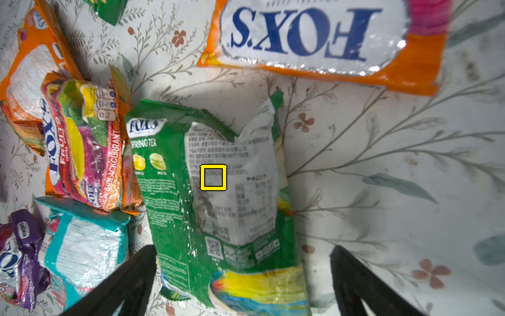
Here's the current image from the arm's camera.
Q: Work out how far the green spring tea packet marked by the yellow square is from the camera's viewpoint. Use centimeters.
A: The distance between the lens and the green spring tea packet marked by the yellow square is 9.3 centimeters.
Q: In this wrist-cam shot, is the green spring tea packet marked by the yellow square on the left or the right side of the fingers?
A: To line up with the green spring tea packet marked by the yellow square, the gripper must shift left.
